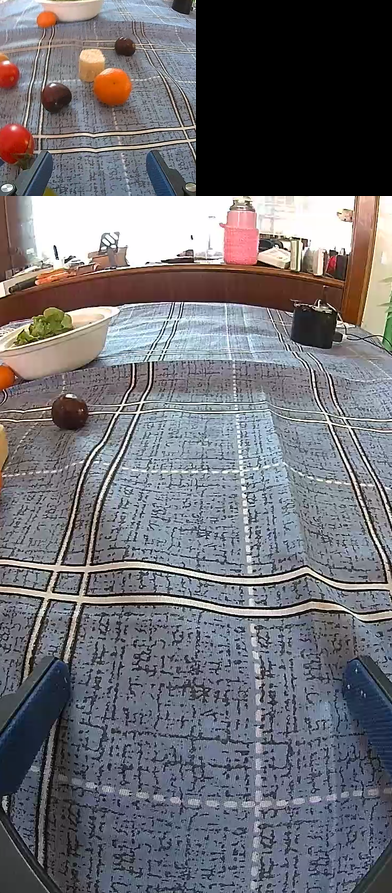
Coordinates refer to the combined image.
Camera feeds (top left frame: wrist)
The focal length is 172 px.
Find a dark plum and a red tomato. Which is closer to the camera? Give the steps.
Dark plum: pixel (55, 97), depth ≈ 16.3 cm
Red tomato: pixel (14, 143), depth ≈ 12.4 cm
Depths: 12.4 < 16.3
Closer: red tomato
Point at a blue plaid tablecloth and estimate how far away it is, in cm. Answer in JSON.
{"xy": [163, 81], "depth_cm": 20.7}
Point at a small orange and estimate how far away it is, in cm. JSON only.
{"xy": [46, 19], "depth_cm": 25.9}
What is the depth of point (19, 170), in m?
0.13
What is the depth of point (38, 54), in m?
0.23
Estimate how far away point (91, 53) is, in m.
0.20
